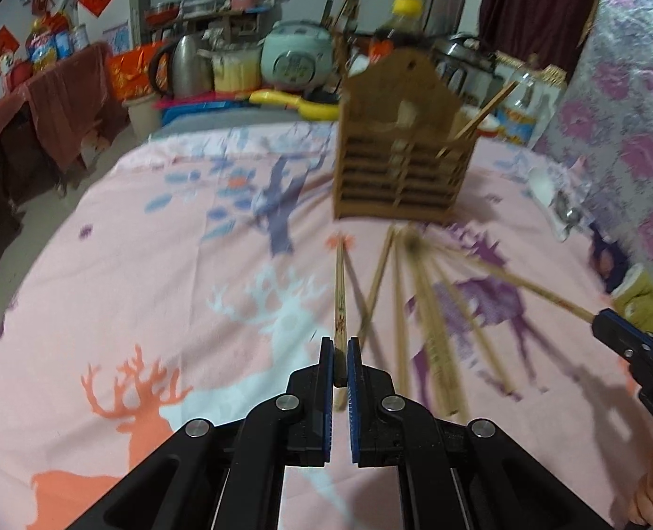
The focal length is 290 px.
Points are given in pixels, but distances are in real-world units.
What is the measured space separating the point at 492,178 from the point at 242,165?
1.420 ft

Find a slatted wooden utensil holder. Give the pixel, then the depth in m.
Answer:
[403,150], 0.273 m

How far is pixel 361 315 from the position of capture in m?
0.23

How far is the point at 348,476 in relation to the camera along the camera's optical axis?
14.6 cm

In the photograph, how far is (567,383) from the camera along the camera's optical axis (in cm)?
18.7

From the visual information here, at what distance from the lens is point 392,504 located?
0.13 m

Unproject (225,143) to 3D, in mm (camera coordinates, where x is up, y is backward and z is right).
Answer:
(210, -450, -176)

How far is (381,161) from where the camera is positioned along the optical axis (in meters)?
0.28

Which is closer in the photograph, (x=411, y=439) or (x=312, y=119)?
(x=411, y=439)

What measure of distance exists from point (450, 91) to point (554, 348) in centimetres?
30.3

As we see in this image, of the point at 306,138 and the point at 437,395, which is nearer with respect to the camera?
the point at 437,395

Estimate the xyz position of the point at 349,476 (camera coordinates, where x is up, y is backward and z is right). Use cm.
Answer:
(-13.2, -14.6, 1.3)

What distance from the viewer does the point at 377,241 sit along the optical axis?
0.30 metres

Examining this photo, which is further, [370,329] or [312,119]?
[312,119]

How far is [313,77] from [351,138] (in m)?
0.62

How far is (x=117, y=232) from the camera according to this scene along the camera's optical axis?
0.29 m

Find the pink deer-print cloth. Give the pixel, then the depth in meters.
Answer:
(151,282), 0.238 meters

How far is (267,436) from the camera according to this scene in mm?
62

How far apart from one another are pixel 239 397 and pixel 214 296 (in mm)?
92
